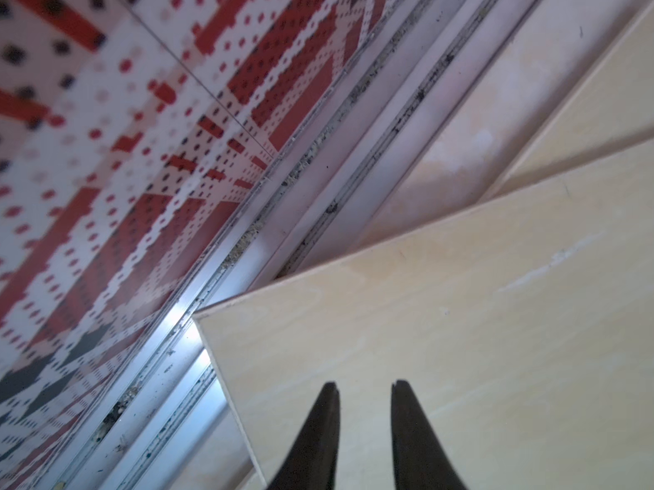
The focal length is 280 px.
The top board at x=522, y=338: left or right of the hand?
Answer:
right
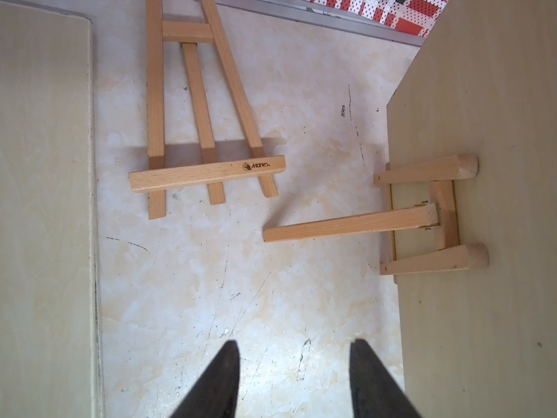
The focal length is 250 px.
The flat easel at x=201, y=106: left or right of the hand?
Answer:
left
